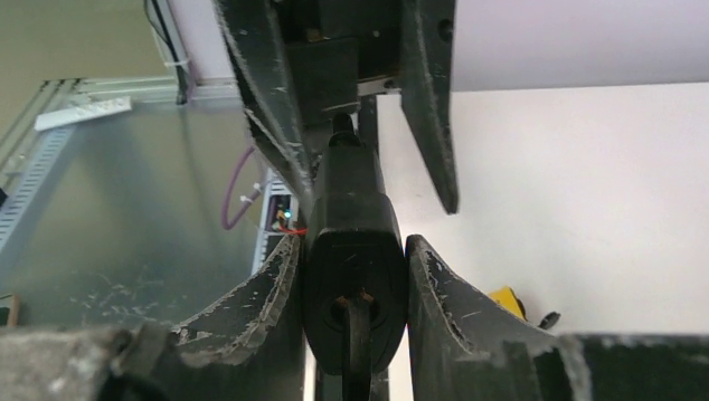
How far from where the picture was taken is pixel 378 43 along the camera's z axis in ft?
0.794

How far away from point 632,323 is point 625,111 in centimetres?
37.1

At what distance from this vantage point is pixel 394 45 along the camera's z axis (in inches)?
9.64

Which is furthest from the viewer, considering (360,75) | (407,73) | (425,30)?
(360,75)

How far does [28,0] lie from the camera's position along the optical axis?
43.67 inches

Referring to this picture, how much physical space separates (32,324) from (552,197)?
64.0 cm

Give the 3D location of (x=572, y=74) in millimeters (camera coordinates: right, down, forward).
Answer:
(389, -226, 847)

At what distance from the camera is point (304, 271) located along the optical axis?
0.396ft

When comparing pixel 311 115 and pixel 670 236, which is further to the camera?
pixel 670 236

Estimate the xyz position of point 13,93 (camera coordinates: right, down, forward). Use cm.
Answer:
(-61.9, -19.5, 86.8)

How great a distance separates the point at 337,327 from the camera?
0.123 m

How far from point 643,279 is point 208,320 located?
576 mm

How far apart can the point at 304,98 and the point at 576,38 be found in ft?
2.352

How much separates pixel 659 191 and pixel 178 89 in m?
0.745

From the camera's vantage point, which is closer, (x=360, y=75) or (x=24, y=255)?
(x=360, y=75)

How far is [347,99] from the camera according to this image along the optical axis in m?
0.251

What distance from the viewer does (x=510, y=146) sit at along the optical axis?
694mm

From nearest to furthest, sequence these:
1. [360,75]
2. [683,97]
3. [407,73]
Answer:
[407,73]
[360,75]
[683,97]

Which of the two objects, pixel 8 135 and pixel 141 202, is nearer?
pixel 141 202

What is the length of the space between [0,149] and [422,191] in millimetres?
664

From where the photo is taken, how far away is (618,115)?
72.8 centimetres

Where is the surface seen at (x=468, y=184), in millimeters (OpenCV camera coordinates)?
(154, -21, 650)

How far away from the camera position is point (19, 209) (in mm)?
667
